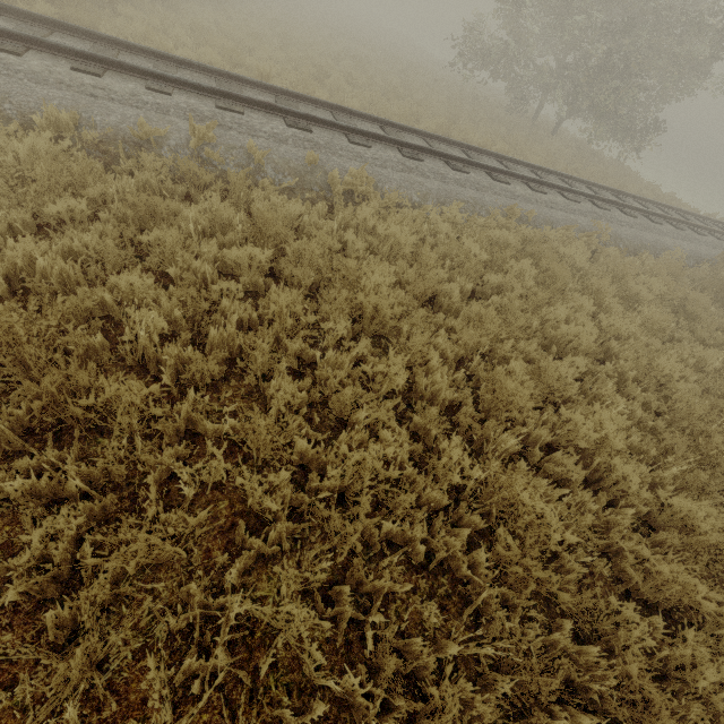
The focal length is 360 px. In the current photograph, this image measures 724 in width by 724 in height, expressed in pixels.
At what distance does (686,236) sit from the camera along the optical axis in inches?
504

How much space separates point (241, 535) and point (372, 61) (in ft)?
82.6

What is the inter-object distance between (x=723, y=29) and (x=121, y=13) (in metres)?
22.1

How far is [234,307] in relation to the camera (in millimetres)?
4059

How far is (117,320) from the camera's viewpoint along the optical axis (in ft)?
12.5

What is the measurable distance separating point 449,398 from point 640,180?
83.8 feet

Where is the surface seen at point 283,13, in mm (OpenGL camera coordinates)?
(-4673, 20742, -21516)

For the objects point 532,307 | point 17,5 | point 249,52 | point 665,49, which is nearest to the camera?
point 532,307

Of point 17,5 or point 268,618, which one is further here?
point 17,5

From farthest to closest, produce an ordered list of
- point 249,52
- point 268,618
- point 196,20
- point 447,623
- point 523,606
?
point 249,52
point 196,20
point 523,606
point 447,623
point 268,618

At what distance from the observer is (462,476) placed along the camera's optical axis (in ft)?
12.5

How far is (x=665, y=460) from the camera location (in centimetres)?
429

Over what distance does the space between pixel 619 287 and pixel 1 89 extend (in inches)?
454

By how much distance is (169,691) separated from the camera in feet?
6.73

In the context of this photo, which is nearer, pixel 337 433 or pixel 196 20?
pixel 337 433

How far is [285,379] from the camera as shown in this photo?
352 centimetres

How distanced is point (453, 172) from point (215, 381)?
820 centimetres

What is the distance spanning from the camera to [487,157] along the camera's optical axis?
37.4 ft

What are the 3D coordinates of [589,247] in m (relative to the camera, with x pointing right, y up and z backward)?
(5.96, 3.00, -9.47)

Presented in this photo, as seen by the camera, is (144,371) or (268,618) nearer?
(268,618)

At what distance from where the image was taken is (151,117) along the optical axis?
20.3ft

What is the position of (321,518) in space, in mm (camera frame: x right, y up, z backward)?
(-342, -1334, -3082)
